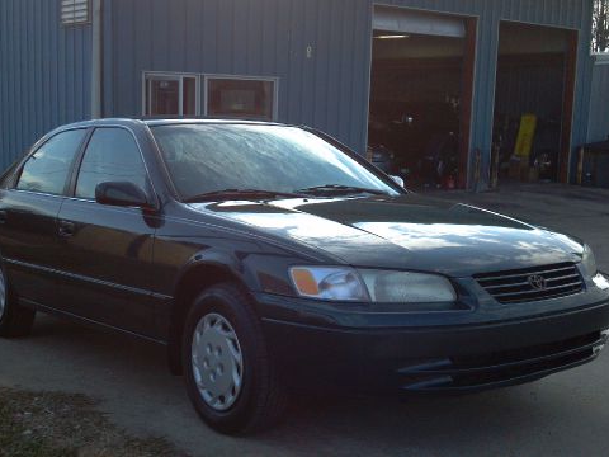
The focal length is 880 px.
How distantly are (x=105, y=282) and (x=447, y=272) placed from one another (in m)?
2.17

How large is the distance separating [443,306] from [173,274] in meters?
1.49

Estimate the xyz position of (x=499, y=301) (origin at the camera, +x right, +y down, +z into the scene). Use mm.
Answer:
(900, 337, 4101)

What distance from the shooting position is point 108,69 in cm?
1281

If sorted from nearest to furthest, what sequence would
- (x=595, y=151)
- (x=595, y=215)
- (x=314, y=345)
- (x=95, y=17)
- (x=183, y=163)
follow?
(x=314, y=345), (x=183, y=163), (x=95, y=17), (x=595, y=215), (x=595, y=151)

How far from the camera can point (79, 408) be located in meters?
4.80

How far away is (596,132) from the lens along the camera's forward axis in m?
21.4

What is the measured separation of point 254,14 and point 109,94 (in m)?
2.92

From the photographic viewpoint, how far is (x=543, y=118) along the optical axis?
880 inches

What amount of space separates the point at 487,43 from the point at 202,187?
14448 mm

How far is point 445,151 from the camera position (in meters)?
19.6

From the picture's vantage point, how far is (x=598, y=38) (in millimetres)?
57475

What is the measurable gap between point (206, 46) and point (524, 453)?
34.9 feet

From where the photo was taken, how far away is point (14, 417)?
15.1 feet

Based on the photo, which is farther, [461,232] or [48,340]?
[48,340]

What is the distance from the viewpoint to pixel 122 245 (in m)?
5.06

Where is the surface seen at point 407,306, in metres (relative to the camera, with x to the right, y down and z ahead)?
(0.46, 0.35, 3.94)

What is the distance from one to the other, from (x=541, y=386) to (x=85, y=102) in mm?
9617

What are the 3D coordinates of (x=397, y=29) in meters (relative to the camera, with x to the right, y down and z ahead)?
(1.80, -3.83, 17.03)

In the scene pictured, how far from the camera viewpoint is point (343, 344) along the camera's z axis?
3.86 metres

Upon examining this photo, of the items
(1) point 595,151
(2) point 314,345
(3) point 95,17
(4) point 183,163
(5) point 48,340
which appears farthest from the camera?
(1) point 595,151

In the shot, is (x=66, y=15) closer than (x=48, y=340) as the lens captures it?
No

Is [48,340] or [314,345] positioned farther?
[48,340]
